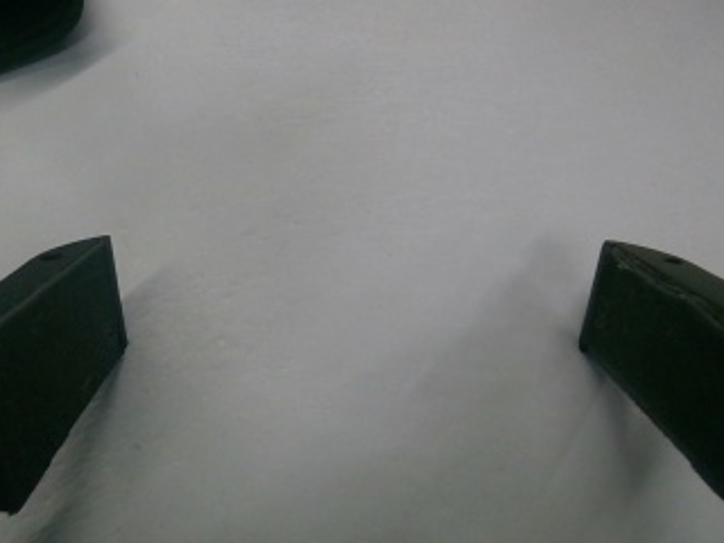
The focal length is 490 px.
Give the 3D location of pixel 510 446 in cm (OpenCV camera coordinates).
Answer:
(2.8, 3.3, 9.4)

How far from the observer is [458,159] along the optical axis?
4.73 inches

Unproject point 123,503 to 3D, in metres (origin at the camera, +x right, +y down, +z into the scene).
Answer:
(-0.042, 0.041, 0.083)

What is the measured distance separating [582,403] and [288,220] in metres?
0.07

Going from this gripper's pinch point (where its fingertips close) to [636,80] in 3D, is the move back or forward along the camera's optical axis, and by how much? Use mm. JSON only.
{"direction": "forward", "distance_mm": 24}

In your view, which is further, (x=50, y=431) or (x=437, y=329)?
(x=437, y=329)

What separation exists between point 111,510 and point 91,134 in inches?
3.29

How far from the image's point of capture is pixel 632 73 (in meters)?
0.14

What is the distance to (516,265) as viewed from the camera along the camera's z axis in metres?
0.11

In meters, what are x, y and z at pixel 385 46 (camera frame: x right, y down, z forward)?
(0.006, -0.061, 0.133)

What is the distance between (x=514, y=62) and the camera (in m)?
0.14

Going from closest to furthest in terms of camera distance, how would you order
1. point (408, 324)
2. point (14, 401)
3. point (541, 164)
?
point (14, 401) → point (408, 324) → point (541, 164)

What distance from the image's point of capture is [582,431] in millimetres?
97

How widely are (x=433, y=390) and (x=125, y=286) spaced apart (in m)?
0.07

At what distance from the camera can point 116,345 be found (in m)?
0.09

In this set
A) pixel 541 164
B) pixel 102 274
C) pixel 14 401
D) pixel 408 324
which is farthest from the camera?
pixel 541 164

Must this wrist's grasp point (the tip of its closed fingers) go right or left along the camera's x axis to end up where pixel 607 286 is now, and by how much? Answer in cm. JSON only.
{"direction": "right", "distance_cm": 4.1}

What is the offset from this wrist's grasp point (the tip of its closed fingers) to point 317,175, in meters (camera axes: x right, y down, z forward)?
(-0.011, -0.024, 0.002)

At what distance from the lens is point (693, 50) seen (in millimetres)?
143

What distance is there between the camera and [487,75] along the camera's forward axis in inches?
5.20

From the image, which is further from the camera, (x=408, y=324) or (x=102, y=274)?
(x=408, y=324)

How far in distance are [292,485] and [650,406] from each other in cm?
5.9

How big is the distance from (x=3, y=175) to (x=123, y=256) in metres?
0.04

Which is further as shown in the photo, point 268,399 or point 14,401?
point 268,399

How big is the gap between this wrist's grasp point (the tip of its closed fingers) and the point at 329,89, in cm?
5.1

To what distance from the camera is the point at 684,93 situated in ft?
0.45
